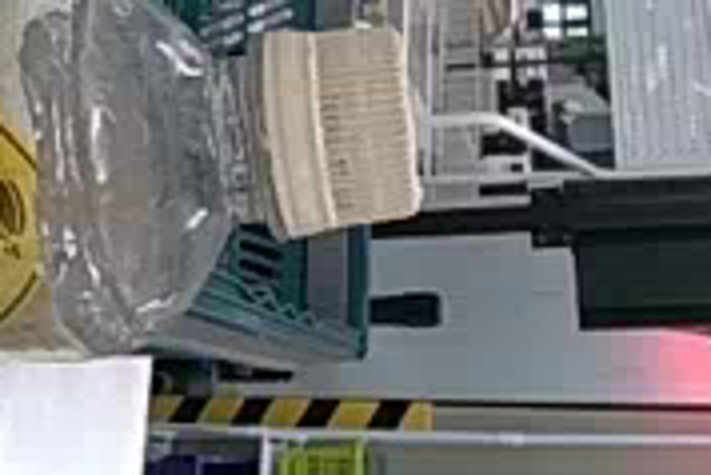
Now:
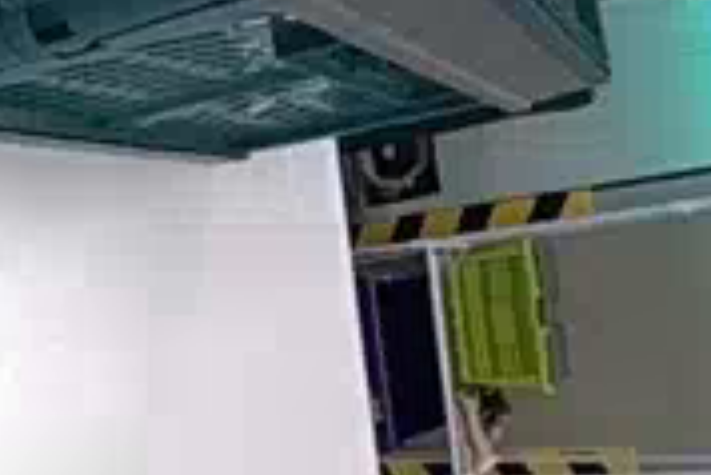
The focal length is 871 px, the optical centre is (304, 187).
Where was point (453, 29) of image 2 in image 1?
[183, 324]
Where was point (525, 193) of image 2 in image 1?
[371, 396]
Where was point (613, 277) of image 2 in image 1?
out of view
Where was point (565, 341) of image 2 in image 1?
out of view
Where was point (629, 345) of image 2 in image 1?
out of view
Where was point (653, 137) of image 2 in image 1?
[495, 365]
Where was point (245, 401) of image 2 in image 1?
out of view
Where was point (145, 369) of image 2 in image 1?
out of view
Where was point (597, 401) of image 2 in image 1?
out of view
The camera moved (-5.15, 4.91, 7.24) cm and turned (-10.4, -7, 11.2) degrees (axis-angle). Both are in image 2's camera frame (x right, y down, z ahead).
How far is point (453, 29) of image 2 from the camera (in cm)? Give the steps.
In image 1: (183, 324)
Lens distortion: small
Without the rotation = (183, 324) rotated by (10.4, 7, -11.2) degrees = (304, 175)
Disparity in x = 304 − 453 = -149 px
Pixels from centre = 304 − 304 = 0 px
Depth = (focal length × move right − pixels from centre × move ahead) ÷ disparity = (871 × (-5.15) − 0 × 7.24) ÷ (-149) = (-4485.65 − 0) ÷ (-149) = -4485.65 ÷ (-149) = 30.1 cm
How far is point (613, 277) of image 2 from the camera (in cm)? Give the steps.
In image 1: out of view, so can't triangulate
Estimated depth ≈ 212.9 cm
